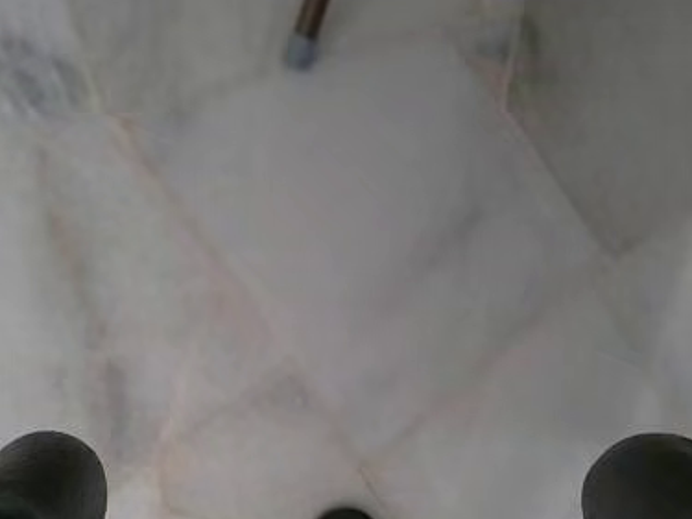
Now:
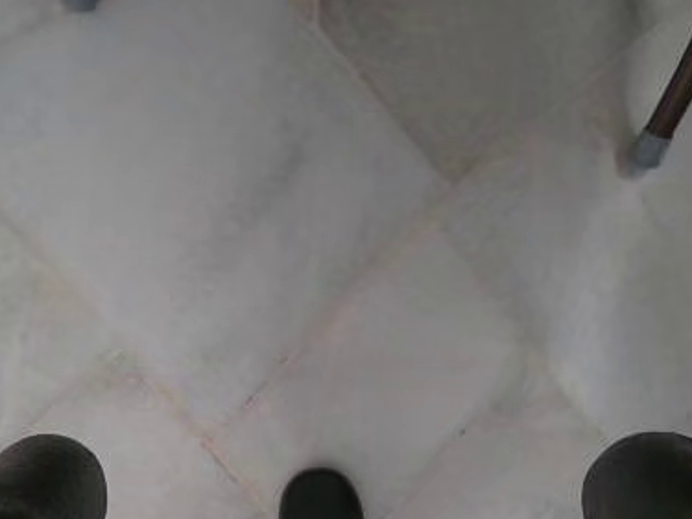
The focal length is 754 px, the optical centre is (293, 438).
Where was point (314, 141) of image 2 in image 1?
[491, 205]
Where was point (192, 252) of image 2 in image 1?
[369, 290]
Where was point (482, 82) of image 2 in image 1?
[646, 172]
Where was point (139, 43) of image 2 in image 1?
[344, 101]
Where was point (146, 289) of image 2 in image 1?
[322, 318]
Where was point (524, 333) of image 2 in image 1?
[668, 401]
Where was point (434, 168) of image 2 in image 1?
[597, 243]
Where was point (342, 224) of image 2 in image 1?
[509, 282]
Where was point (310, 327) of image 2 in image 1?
[470, 372]
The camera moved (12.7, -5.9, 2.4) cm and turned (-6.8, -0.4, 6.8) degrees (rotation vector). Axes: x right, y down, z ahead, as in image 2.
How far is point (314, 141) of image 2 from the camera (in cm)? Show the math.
In image 1: (491, 205)
Lens distortion: small
Without the rotation = (491, 205) rotated by (6.8, 0.4, -6.8) degrees = (470, 79)
Parallax in x = 470 − 314 = 156 px
Pixels from centre = 470 − 293 = 177 px
Depth = (focal length × move right − pixels from centre × move ahead) / parallax = (754 × 12.7 − 177 × 2.4) / 156 = (9575.8 − 424.8) / 156 = 9151 / 156 = 58.7 cm
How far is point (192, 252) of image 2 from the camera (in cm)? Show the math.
In image 1: (369, 290)
Lens distortion: small
Without the rotation = (369, 290) rotated by (6.8, 0.4, -6.8) degrees = (353, 186)
Parallax in x = 353 − 192 = 161 px
Pixels from centre = 353 − 293 = 60 px
Depth = (focal length × move right − pixels from centre × move ahead) / parallax = (754 × 12.7 − 60 × 2.4) / 161 = (9575.8 − 144) / 161 = 9431.8 / 161 = 58.6 cm
